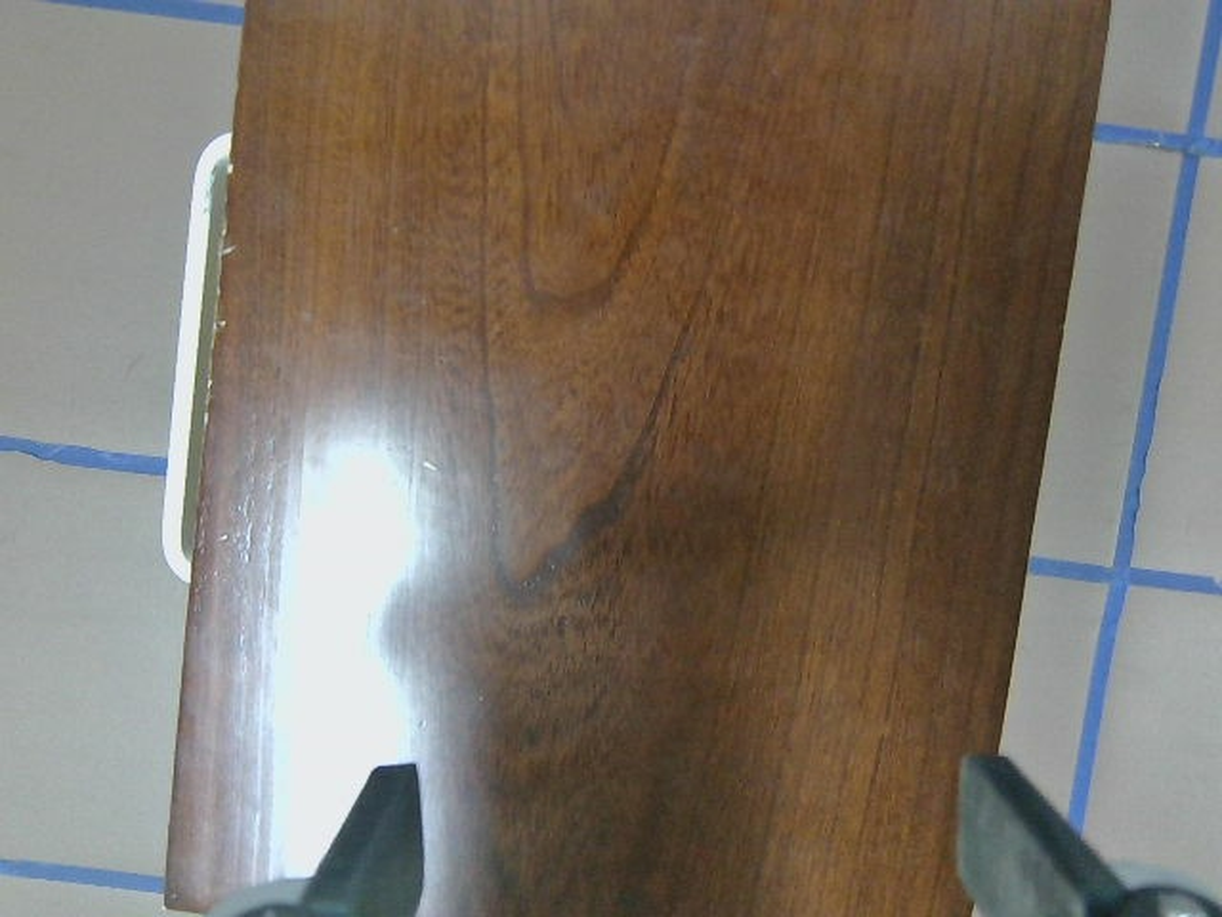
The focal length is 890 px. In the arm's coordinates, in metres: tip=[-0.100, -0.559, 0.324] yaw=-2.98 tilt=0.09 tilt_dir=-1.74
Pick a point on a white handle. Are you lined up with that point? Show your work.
White handle: at (172, 507)
Going straight down, the gripper lands at: (648, 635)
Gap right in the image ≈ -0.183 m
Gap up in the image ≈ 0.040 m
Image right, in the arm's axes = (cos(yaw), sin(yaw)) = (cos(-2.98), sin(-2.98)) = (-0.987, -0.161)
Image up, in the arm's axes = (-sin(yaw), cos(yaw)) = (0.161, -0.987)
Move = gap right × image right + gap up × image up = -0.183 × (-0.987, -0.161) + 0.040 × (0.161, -0.987) = (0.187, -0.010) m
Target = tip + move = (-0.100, -0.559) + (0.187, -0.010) = (0.087, -0.569) m
Length of the move = √(0.187² + (-0.010)²) = 0.187 m
Lined up (within 0.02 m)? 0.187 ≥ 0.02, so no
